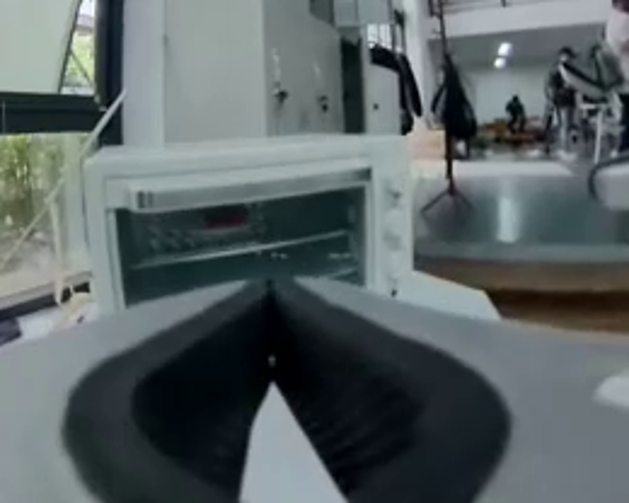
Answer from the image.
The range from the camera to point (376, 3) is 123.3 centimetres.
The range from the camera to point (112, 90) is 112.0 centimetres.
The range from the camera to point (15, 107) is 85.4 centimetres.
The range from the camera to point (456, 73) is 222.9 centimetres.
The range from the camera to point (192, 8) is 90.3 centimetres.
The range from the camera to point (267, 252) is 49.4 centimetres.
